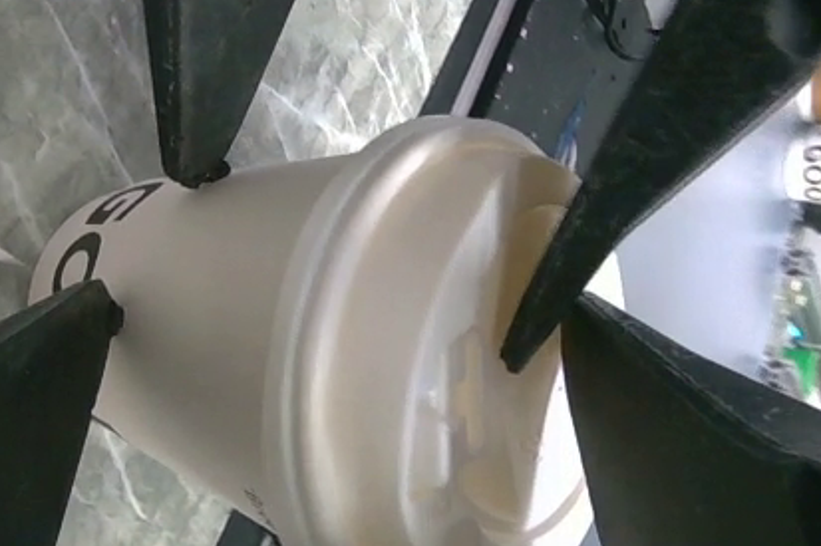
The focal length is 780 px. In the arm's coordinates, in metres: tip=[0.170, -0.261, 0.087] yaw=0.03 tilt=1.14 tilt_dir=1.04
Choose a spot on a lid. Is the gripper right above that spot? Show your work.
Lid: pixel (434, 511)
Where the gripper would land: (332, 305)
Gap right in the picture ≈ -0.016 m (measured in the arm's xy plane; from this camera angle, the point appears right of the landing spot)
Gap up in the picture ≈ -0.026 m
Picture right, in the arm's axes = (cos(yaw), sin(yaw)) = (cos(0.03), sin(0.03)) = (1.000, 0.030)
Picture up, in the arm's axes = (-sin(yaw), cos(yaw)) = (-0.030, 1.000)
Move = gap right × picture right + gap up × picture up = -0.016 × (1.000, 0.030) + (-0.026) × (-0.030, 1.000) = (-0.015, -0.026) m
Target = tip + move = (0.170, -0.261) + (-0.015, -0.026) = (0.155, -0.287) m
Distance to move = √((-0.015)² + (-0.026)²) = 0.030 m
Lined up (within 0.02 m)? 0.030 ≥ 0.02, so no
